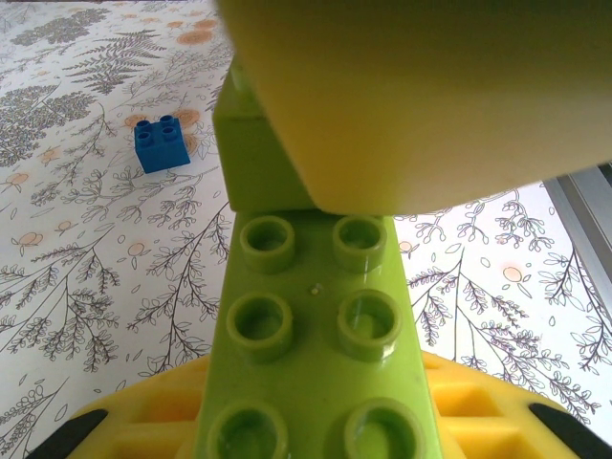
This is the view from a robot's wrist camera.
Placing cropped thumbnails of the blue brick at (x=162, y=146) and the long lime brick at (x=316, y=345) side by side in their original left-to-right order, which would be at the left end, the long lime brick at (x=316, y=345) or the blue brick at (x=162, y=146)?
The blue brick
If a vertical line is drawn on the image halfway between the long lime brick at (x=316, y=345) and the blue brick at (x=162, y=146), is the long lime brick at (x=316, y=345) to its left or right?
Right
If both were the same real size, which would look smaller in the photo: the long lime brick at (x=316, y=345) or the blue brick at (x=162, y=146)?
The blue brick
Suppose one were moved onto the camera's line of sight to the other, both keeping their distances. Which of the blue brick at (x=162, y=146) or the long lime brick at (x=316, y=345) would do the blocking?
The long lime brick
